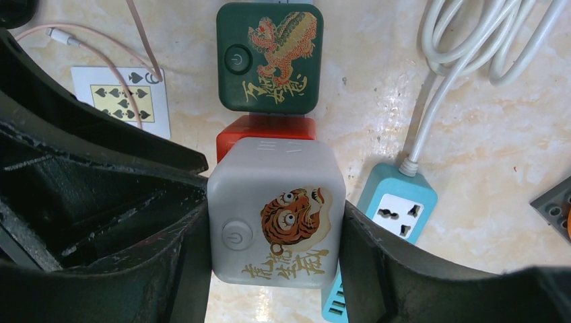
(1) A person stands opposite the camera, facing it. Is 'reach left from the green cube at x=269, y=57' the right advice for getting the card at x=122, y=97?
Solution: no
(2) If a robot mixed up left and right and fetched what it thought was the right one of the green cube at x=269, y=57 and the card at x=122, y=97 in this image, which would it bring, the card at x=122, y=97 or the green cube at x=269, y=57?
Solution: the card
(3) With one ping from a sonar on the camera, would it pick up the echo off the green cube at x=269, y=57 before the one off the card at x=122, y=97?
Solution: yes
